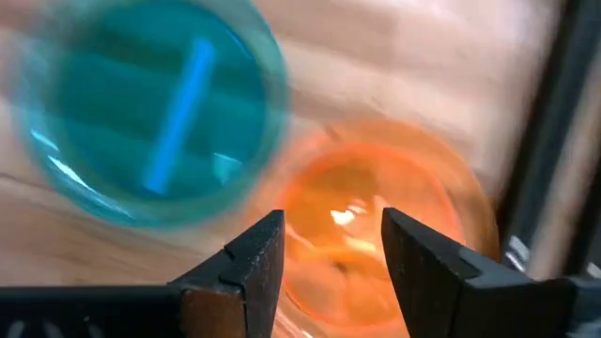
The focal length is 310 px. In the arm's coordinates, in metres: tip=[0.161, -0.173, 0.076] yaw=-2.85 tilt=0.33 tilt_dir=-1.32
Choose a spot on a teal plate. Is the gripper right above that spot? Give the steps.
Teal plate: at (141, 114)
Spot straight below the gripper: (322, 192)
Offset right in the image ~ -0.114 m
Offset up in the image ~ 0.050 m
Image right, in the arm's axes = (cos(yaw), sin(yaw)) = (cos(-2.85), sin(-2.85)) = (-0.958, -0.287)
Image up, in the arm's axes = (-sin(yaw), cos(yaw)) = (0.287, -0.958)
Move = offset right * image right + offset up * image up = -0.114 * (-0.958, -0.287) + 0.050 * (0.287, -0.958) = (0.124, -0.015) m
Goal = tip + move = (0.161, -0.173) + (0.124, -0.015) = (0.285, -0.188) m
Distance to move = sqrt(0.124**2 + (-0.015)**2) = 0.125 m
Lined up (within 0.02 m)? 0.125 >= 0.02, so no
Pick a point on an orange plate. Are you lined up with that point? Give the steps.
Orange plate: at (361, 192)
Spot straight below the gripper: (322, 192)
Offset right in the image ~ 0.025 m
Offset up in the image ~ 0.000 m
Image right, in the arm's axes = (cos(yaw), sin(yaw)) = (cos(-2.85), sin(-2.85)) = (-0.958, -0.287)
Image up, in the arm's axes = (-sin(yaw), cos(yaw)) = (0.287, -0.958)
Move = offset right * image right + offset up * image up = 0.025 * (-0.958, -0.287) + 0.000 * (0.287, -0.958) = (-0.024, -0.007) m
Goal = tip + move = (0.161, -0.173) + (-0.024, -0.007) = (0.137, -0.180) m
Distance to move = sqrt((-0.024)**2 + (-0.007)**2) = 0.025 m
Lined up (within 0.02 m)? 0.025 >= 0.02, so no
